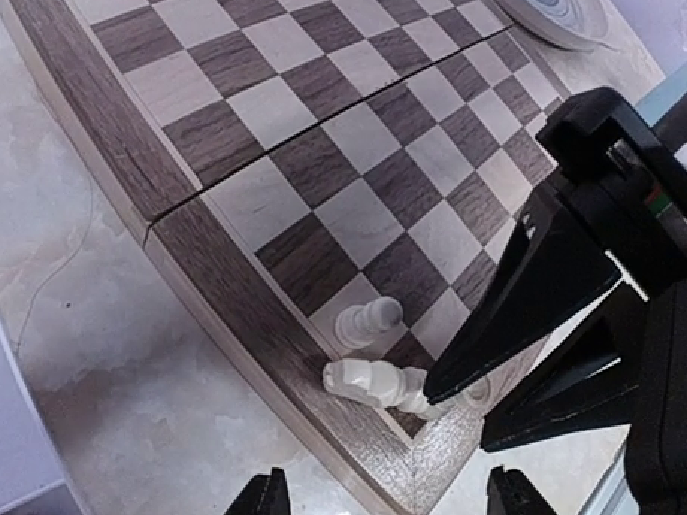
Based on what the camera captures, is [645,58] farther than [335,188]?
Yes

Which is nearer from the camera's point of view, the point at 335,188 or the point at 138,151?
the point at 138,151

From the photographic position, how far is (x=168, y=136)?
0.609 feet

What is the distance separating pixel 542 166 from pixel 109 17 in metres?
0.237

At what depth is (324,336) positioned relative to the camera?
7.34 inches

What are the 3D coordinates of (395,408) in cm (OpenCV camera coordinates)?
(1.8, 5.5, 18.7)

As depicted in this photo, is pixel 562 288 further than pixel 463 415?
No

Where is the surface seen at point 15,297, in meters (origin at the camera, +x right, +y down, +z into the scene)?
(-0.118, 0.015, 0.164)

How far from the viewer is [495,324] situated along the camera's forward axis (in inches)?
5.60

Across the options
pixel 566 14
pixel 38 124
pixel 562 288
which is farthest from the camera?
pixel 566 14

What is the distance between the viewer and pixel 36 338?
0.536ft

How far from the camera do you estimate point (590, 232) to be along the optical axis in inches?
4.92

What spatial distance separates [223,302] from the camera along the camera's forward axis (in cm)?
17.4

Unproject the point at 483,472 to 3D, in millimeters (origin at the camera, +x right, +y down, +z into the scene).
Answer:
(63, 100, 224)

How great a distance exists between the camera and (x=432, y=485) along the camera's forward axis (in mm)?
183

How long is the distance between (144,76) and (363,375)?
0.458ft

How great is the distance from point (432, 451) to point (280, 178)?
0.119m

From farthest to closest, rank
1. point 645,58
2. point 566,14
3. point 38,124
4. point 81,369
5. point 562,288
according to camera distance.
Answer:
point 645,58 > point 566,14 > point 38,124 > point 81,369 > point 562,288

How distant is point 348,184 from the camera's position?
21.5cm

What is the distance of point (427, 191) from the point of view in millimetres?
234

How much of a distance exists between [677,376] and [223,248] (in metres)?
0.148

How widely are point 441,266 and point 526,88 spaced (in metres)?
0.157

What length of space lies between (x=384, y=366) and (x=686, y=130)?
0.119 metres
